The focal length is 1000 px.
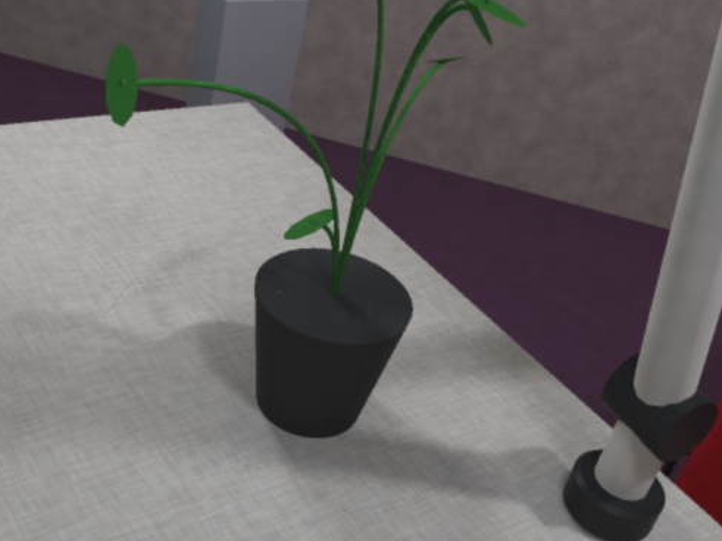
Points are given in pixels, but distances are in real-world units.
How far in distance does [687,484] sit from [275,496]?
746 millimetres

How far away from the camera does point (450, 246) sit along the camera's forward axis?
114.08 inches

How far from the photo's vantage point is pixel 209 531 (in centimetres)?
70.4

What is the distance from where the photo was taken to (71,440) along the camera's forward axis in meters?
0.747

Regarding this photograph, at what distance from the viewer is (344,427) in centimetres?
81.0

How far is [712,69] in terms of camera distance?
561 millimetres

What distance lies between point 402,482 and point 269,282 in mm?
187

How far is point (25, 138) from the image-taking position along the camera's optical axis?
1095 millimetres

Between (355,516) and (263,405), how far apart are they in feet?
0.400

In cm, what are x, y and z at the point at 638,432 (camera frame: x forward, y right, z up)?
(73.1, 20.3, -11.9)

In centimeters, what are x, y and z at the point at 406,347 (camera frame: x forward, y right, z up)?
(93.1, 4.2, -7.2)

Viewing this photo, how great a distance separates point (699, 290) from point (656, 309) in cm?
4.1

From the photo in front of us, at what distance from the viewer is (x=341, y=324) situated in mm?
747

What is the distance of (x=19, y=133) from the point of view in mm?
1103

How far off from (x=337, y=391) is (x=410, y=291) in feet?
0.861

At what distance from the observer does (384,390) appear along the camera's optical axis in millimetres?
873

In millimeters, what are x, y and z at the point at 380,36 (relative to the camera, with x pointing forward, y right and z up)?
(640, 12, 149)

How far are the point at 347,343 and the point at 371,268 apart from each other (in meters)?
0.107
